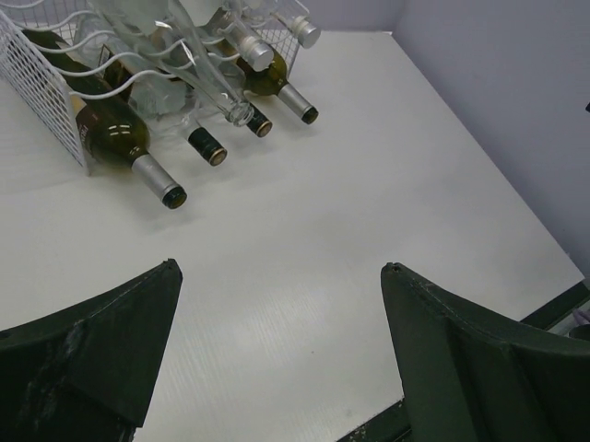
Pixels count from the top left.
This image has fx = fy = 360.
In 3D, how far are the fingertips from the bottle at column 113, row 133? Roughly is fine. 0.36 m
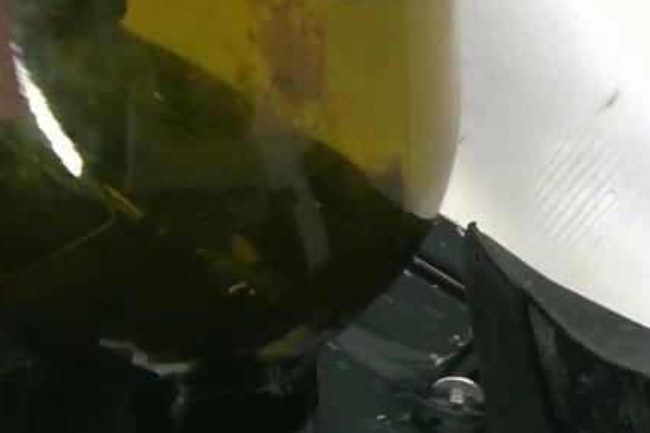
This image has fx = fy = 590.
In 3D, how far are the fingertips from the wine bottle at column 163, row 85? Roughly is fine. 0.08 m
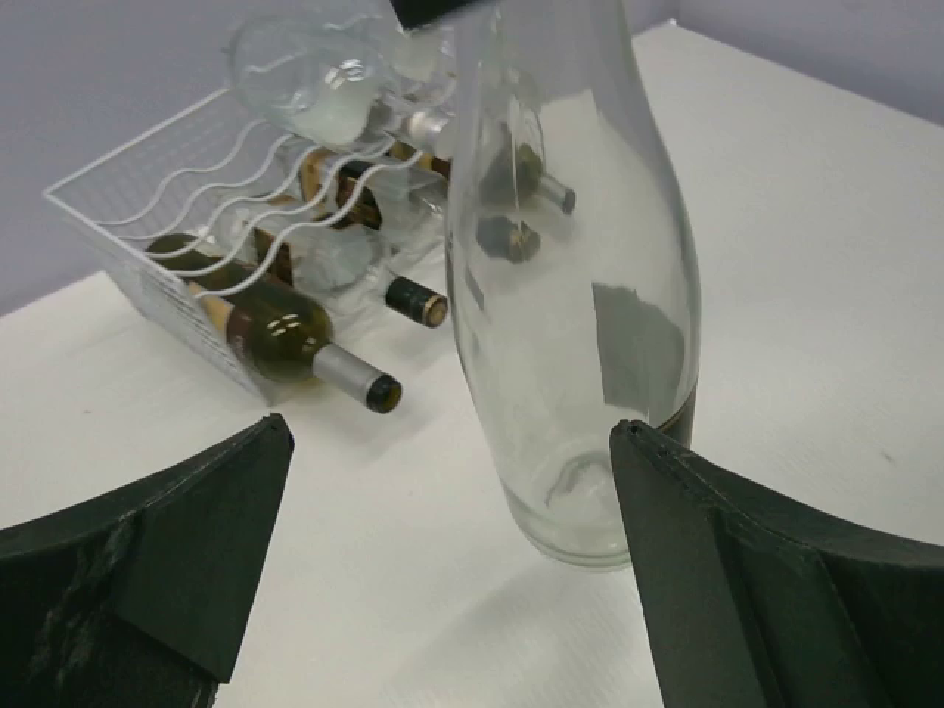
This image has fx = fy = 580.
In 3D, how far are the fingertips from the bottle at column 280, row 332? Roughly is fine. 0.33 m
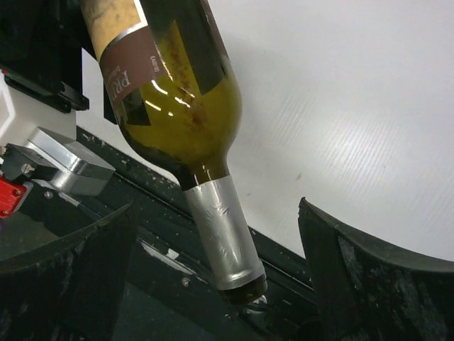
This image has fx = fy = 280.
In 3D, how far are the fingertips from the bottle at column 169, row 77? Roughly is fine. 0.07 m
